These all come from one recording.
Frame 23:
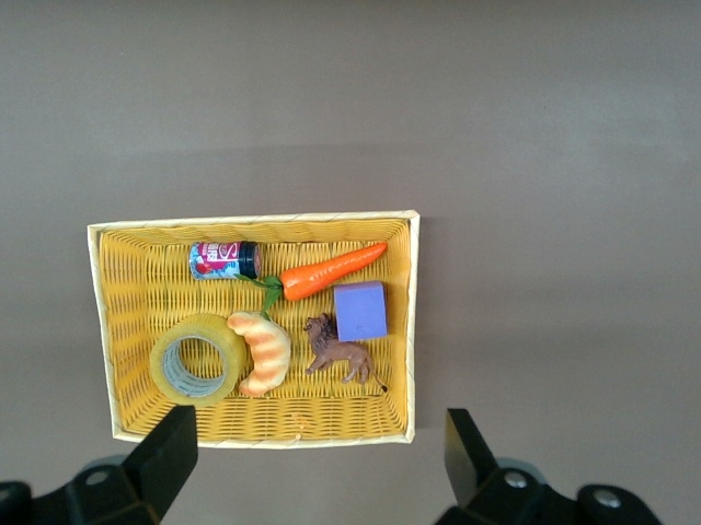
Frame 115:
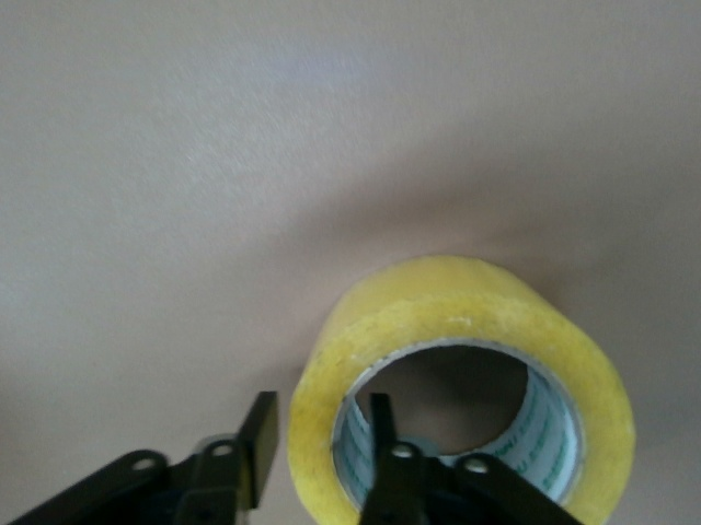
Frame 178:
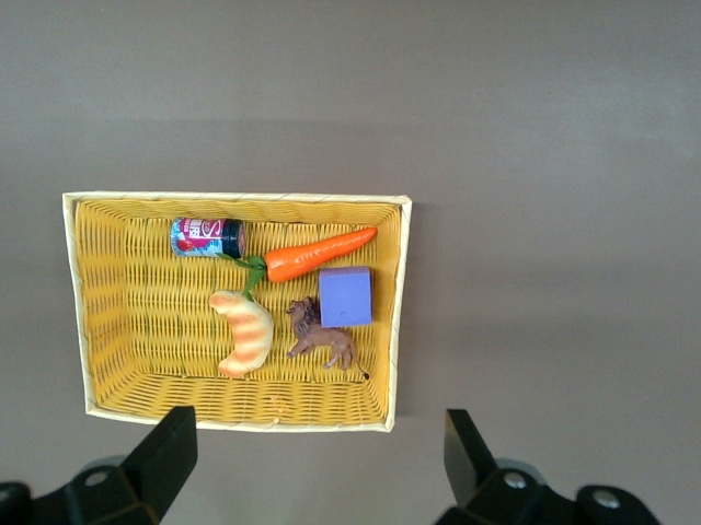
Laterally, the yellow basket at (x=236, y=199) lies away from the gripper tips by 0.117m to the left.
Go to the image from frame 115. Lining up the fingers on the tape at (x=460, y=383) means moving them 0.058m to the right and 0.004m up.
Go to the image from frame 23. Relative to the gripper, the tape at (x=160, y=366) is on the left.
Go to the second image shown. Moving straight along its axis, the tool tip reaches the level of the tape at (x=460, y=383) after 0.023m.
